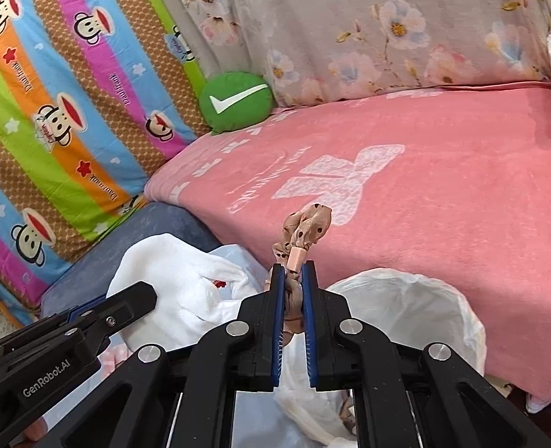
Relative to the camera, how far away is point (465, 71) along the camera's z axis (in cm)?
60.7

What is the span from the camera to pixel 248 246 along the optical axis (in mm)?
638

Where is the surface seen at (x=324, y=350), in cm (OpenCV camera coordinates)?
(1.4, 3.6, 7.5)

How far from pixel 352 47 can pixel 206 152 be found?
702 mm

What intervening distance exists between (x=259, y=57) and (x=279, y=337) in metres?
1.284

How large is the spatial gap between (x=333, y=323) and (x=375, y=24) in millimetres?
924

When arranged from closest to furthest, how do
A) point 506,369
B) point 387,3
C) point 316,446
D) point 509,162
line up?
point 316,446
point 506,369
point 509,162
point 387,3

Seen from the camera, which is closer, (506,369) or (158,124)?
(506,369)

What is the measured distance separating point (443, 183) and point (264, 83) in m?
1.062

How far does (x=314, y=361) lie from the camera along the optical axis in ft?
0.238

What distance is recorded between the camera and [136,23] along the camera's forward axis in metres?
0.911

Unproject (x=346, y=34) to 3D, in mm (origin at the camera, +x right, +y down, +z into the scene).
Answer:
(229, -630, 771)

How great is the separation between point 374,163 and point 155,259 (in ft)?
1.631

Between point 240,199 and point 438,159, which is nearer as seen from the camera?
point 438,159

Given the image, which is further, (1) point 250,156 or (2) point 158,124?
(2) point 158,124

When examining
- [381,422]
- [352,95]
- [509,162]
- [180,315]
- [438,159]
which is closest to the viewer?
[381,422]

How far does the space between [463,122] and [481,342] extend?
51.0 cm

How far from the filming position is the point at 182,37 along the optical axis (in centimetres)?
108.7

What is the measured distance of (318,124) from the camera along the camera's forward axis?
876 millimetres

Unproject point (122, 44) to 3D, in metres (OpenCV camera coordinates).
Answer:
(-0.672, -0.741, 0.895)

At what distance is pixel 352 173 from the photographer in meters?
0.555

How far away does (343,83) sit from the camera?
3.123 ft

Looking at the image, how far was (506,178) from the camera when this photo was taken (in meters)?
0.340
